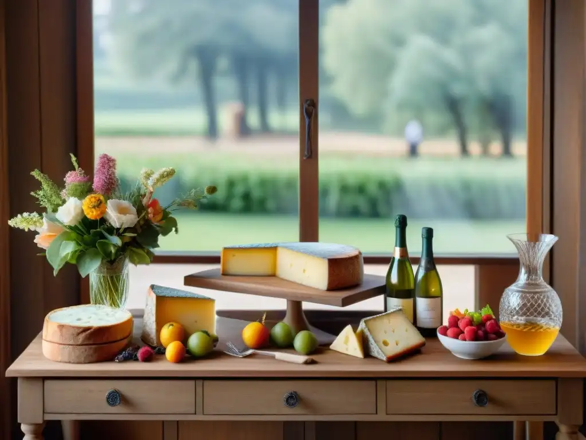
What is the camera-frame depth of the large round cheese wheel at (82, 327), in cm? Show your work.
Edge pixels: (43, 325), (132, 325)
Physical span across the view ≈ 24.9 cm
Span in pixels = 132 − 43 = 89 px
Focal length ≈ 680 px
Depth = focal length × physical span ÷ span in pixels = 680 × 24.9 ÷ 89 = 190.2 cm
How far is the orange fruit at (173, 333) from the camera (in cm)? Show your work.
Edge pixels: (166, 323), (166, 347)
Physical span across the view ≈ 7.0 cm
Span in pixels = 347 − 323 = 24 px
Depth = focal length × physical span ÷ span in pixels = 680 × 7.0 ÷ 24 = 198.3 cm
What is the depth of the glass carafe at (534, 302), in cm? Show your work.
Edge pixels: (526, 235), (526, 356)
Physical span across the view ≈ 34.9 cm
Span in pixels = 356 − 235 = 121 px
Depth = focal length × physical span ÷ span in pixels = 680 × 34.9 ÷ 121 = 196.1 cm
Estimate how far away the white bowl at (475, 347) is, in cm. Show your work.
Edge pixels: (437, 336), (505, 341)
Physical span across the view ≈ 19.2 cm
Span in pixels = √((505 − 437)² + (341 − 336)²) = 68 px
Depth = focal length × physical span ÷ span in pixels = 680 × 19.2 ÷ 68 = 192.0 cm
